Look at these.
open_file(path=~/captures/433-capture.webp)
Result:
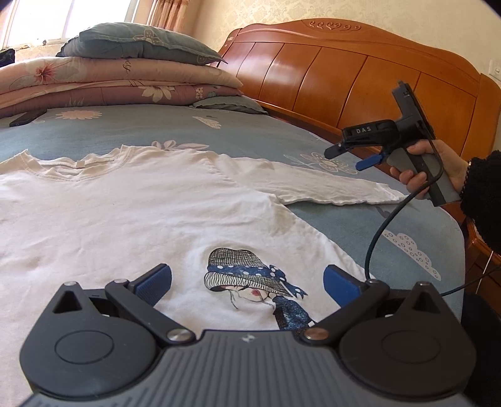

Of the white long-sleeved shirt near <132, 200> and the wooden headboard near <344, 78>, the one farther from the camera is the wooden headboard.
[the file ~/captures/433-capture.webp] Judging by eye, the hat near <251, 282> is 178 millimetres from the camera.
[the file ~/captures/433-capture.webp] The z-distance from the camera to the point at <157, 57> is 739 millimetres.
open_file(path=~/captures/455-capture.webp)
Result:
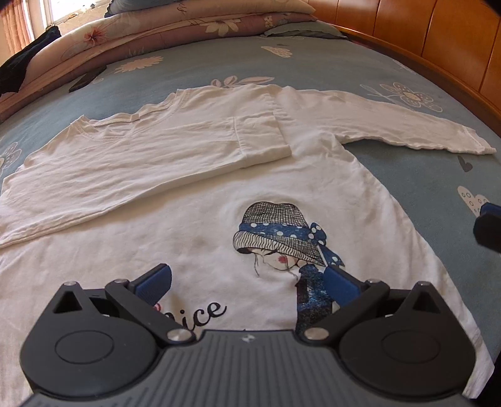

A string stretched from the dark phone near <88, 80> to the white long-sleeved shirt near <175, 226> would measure 660 millimetres.
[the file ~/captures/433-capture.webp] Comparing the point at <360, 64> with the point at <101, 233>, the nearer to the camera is the point at <101, 233>.
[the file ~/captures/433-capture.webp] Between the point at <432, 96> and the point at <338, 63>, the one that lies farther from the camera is the point at <338, 63>.
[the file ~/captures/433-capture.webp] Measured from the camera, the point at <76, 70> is 532 millimetres away.
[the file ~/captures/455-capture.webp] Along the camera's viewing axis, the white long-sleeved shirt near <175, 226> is 183 millimetres out.
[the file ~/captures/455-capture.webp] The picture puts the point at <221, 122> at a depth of 278 millimetres.
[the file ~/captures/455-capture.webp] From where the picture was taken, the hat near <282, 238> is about 173 millimetres away.
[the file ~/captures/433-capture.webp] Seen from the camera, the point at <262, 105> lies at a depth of 1164 millimetres.
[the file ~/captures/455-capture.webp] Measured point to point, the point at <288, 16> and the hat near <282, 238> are 1028 millimetres apart.
